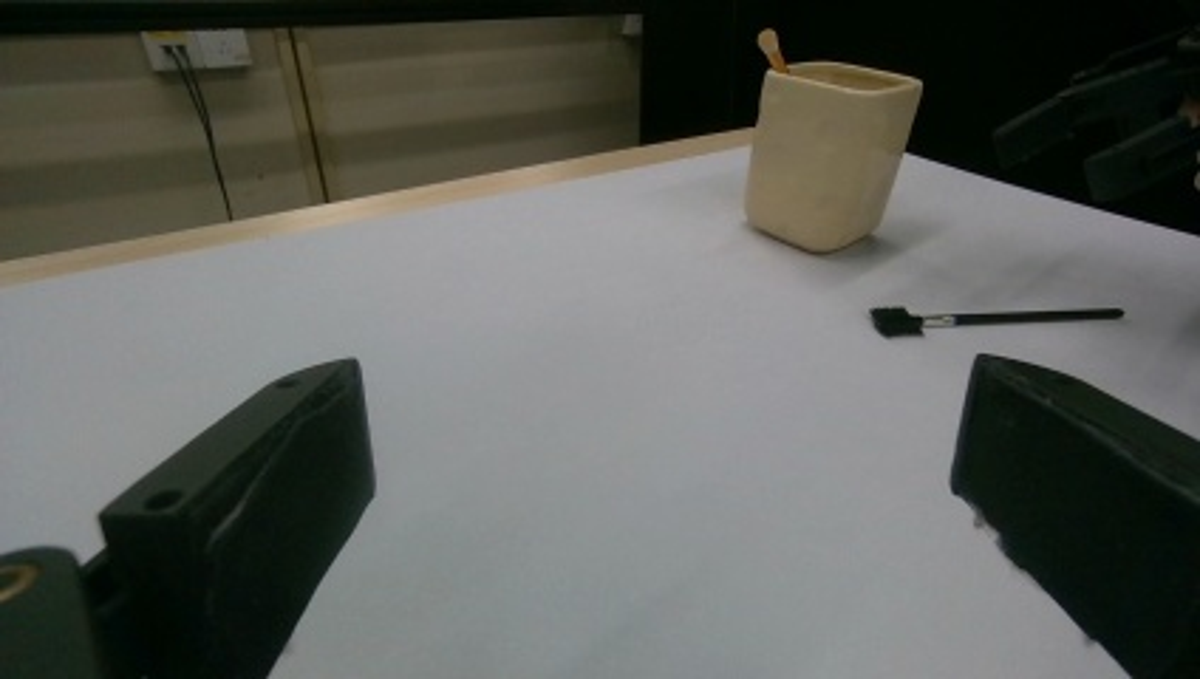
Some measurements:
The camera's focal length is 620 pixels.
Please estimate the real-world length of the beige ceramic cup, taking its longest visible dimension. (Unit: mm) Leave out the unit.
138
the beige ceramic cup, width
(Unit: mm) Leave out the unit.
97
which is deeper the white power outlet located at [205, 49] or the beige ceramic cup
white power outlet
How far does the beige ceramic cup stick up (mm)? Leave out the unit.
110
